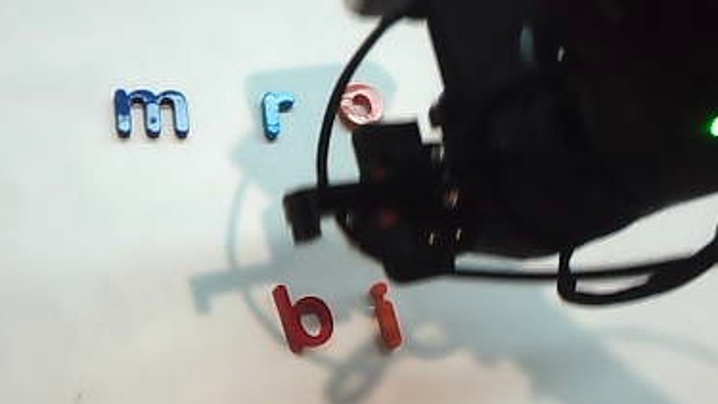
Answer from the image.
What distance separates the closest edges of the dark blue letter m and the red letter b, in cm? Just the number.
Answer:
8.6
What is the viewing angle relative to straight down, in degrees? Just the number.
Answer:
29
